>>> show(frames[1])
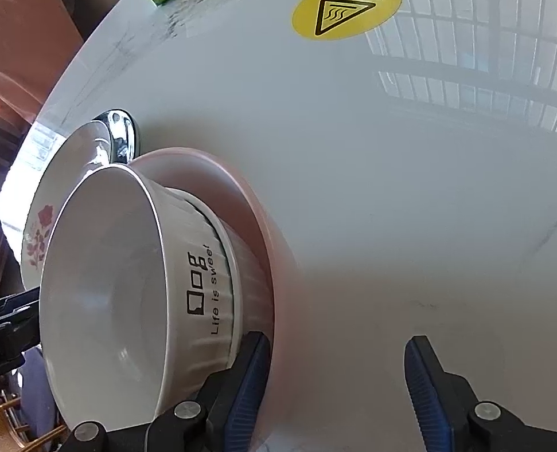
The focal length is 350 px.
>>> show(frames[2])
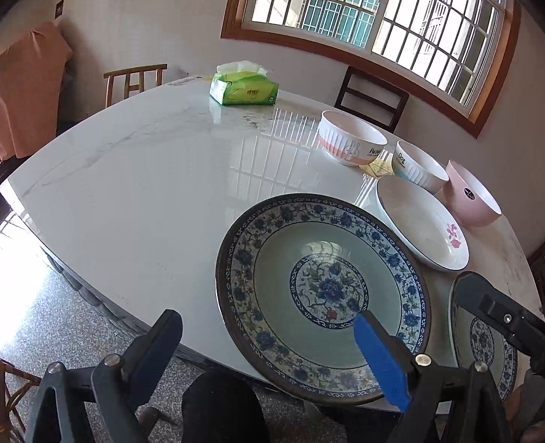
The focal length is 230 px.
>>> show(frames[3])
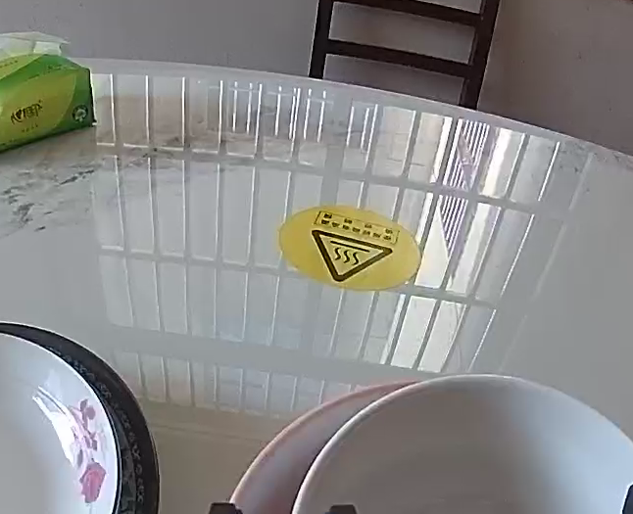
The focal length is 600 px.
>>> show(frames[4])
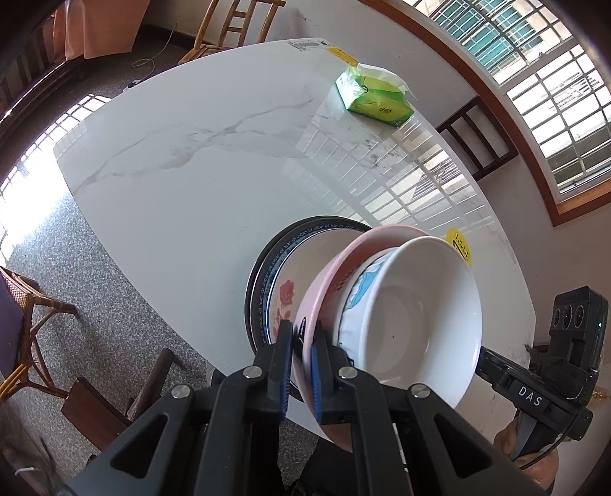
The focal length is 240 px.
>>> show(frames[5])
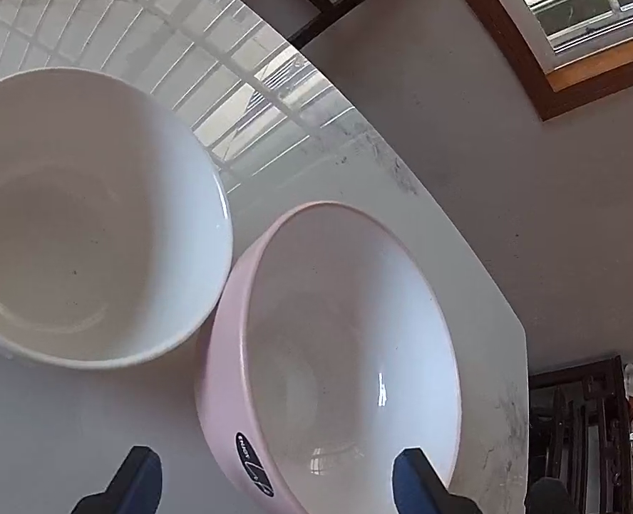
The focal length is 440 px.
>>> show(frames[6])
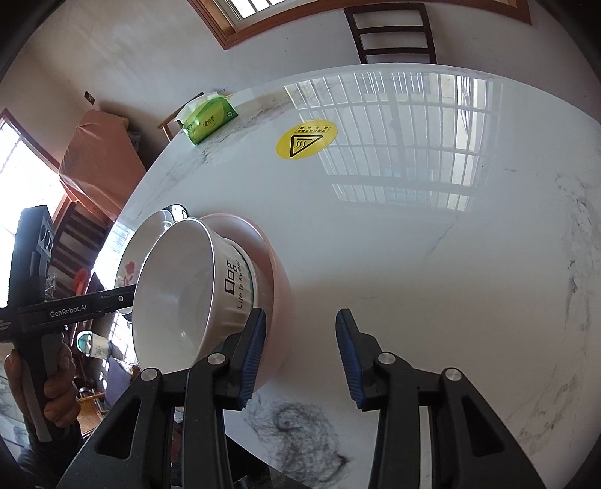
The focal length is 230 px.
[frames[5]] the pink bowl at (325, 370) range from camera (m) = 0.218
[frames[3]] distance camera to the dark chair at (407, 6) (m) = 1.076
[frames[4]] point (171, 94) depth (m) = 0.231
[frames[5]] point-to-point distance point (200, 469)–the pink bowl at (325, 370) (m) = 0.080
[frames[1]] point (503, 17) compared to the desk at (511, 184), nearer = desk at (511, 184)
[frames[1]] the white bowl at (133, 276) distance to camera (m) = 0.170
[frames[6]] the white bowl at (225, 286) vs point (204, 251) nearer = white bowl at (225, 286)
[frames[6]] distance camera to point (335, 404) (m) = 0.148
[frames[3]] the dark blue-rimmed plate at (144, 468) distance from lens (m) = 0.212
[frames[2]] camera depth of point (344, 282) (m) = 0.192
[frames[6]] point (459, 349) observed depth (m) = 0.128
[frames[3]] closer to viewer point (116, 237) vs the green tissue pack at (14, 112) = point (116, 237)
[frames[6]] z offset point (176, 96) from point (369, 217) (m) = 0.980
